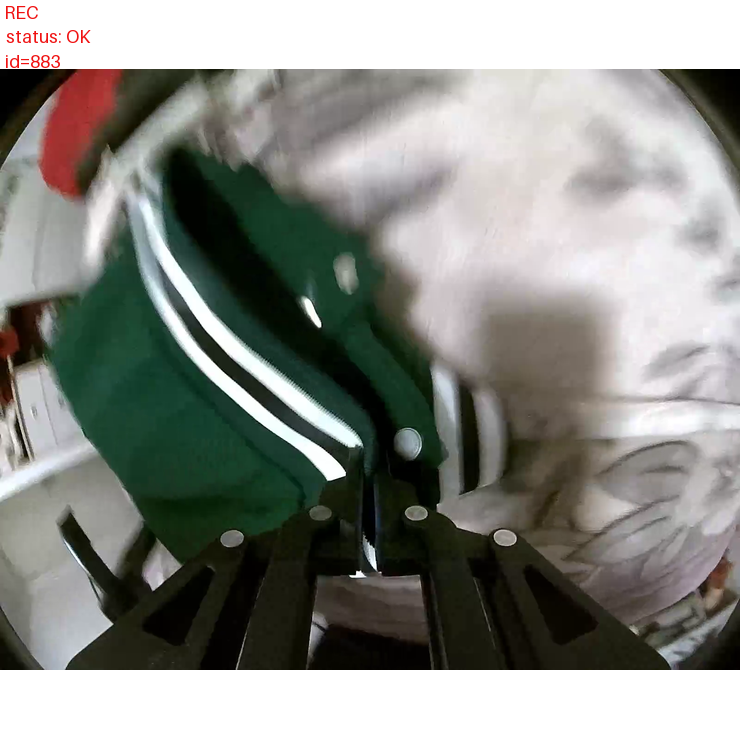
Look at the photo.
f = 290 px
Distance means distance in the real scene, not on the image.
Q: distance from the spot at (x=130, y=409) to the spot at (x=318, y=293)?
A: 0.173 m
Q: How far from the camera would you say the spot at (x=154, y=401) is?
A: 0.159 m
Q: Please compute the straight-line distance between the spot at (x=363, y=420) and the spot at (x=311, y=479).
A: 0.054 m
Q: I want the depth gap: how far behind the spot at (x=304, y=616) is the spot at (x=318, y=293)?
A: 0.070 m
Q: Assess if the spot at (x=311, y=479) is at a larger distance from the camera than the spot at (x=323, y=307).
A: Yes
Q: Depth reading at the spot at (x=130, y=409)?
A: 0.160 m
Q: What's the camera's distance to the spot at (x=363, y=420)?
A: 0.106 m
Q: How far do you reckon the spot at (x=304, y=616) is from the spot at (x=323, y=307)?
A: 0.103 m
